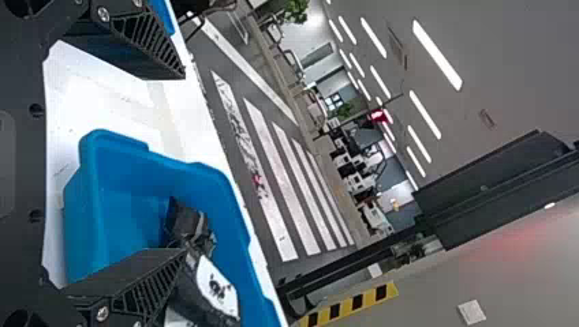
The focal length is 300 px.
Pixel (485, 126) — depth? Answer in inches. Approx. 160.9 in
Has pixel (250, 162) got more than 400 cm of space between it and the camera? No
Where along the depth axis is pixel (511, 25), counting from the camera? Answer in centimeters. Approx. 265.0 cm
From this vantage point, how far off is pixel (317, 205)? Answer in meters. Approx. 4.980 m
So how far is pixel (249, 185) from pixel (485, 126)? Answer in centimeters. Approx. 342.6 cm
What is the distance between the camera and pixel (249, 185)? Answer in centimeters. Approx. 275.3 cm
